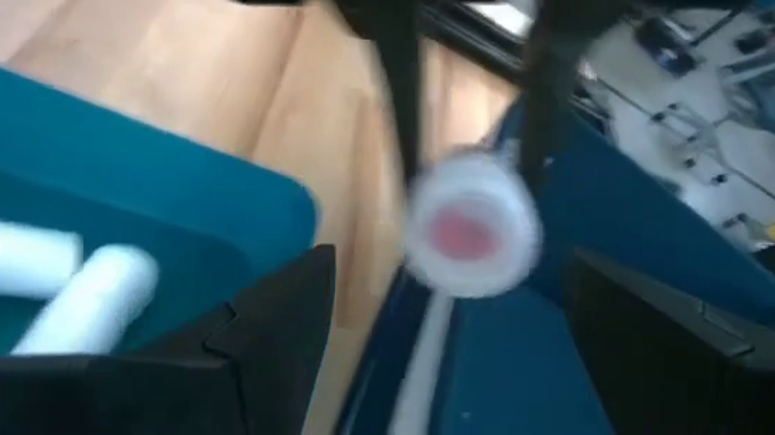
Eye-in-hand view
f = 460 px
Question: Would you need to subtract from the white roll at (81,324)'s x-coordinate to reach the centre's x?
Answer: No

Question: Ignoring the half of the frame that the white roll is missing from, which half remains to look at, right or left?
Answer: Left

